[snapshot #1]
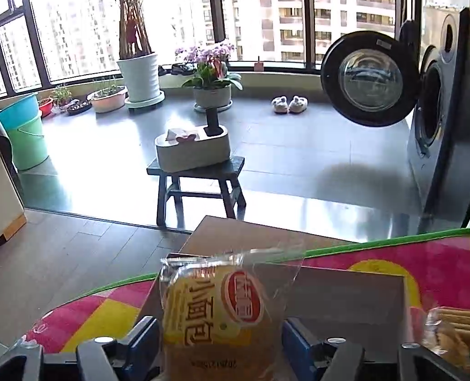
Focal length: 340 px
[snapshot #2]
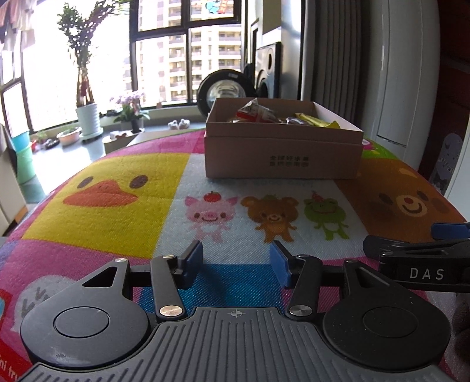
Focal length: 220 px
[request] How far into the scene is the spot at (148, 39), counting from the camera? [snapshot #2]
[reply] about 6.6 ft
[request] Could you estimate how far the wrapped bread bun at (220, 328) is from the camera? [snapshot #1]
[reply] about 0.4 ft
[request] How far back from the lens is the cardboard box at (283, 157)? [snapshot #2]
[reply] about 0.8 ft
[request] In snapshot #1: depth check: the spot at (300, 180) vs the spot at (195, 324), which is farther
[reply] the spot at (300, 180)
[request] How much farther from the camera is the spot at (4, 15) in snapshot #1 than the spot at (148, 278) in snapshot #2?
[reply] 8.9 ft
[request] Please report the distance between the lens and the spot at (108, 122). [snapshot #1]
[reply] about 8.0 ft
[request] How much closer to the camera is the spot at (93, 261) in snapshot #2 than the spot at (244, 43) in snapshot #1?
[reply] 7.8 ft
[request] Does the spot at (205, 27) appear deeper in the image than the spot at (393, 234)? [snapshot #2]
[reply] yes
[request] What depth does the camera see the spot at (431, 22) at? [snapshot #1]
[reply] about 3.8 ft
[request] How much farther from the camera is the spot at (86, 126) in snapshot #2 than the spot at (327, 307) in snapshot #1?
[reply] 5.8 ft
